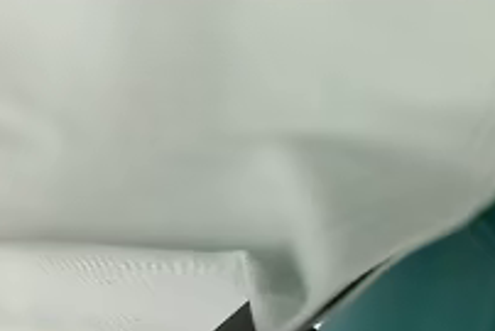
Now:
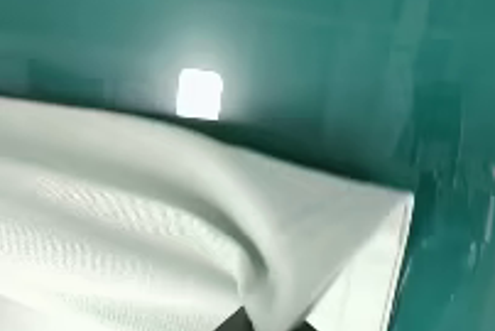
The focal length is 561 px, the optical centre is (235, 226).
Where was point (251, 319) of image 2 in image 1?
on the gripper
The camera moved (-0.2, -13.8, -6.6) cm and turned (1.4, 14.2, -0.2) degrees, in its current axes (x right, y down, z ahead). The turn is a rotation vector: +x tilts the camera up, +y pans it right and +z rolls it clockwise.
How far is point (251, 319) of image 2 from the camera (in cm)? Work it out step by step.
Match in image 1: it moves with the camera, so can't triangulate
Depth ≈ 14.7 cm
